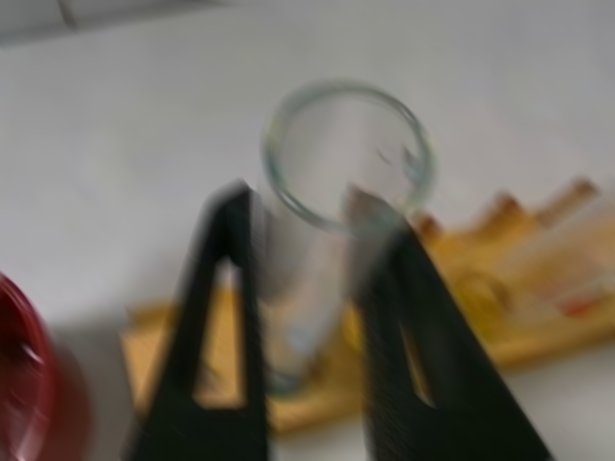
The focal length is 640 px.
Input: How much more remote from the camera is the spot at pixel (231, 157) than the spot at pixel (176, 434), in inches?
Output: 8.7
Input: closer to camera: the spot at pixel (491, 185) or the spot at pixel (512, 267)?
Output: spot at pixel (512, 267)
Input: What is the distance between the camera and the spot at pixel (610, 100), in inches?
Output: 13.2
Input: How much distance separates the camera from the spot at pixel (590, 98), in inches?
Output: 13.1
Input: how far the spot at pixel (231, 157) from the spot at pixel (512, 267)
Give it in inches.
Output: 5.9
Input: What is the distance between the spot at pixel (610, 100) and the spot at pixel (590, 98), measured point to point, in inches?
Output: 0.4
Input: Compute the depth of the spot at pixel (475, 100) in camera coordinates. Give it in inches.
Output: 12.8
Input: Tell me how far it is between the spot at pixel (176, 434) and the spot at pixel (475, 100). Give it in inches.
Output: 11.1
